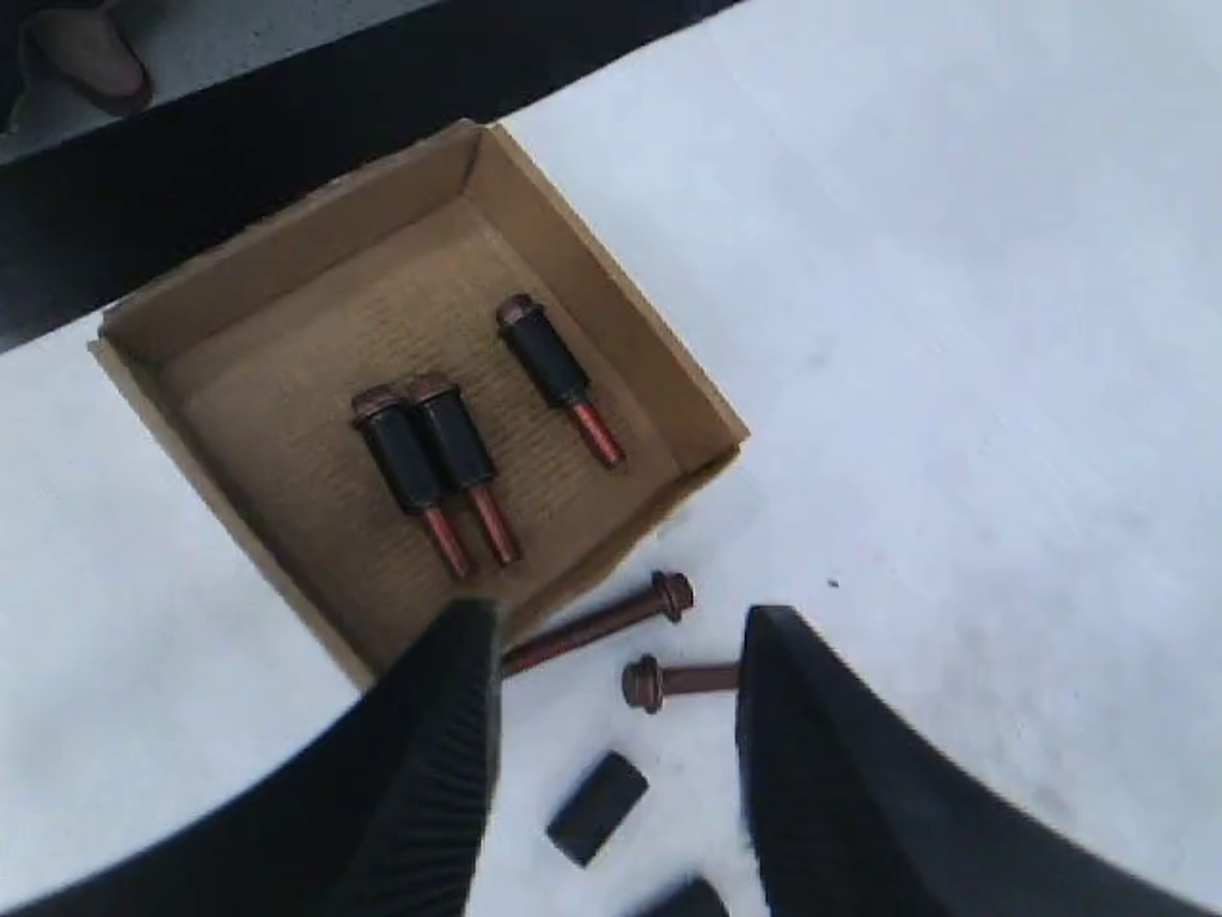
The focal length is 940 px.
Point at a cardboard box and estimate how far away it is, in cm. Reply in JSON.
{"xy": [371, 285], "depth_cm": 35.1}
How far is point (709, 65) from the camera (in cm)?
42.3
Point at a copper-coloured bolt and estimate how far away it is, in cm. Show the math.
Location: (669, 597)
Edges: (526, 642), (691, 589)
Apparent span = sqrt((691 - 526)^2 + (642 - 589)^2) = 173 px
Actual span ≈ 6.1 cm
Depth = focal length * actual span / apparent span = 940 * 6.1 / 173 = 33.1 cm
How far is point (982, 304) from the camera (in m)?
0.42
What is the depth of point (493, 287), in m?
0.36
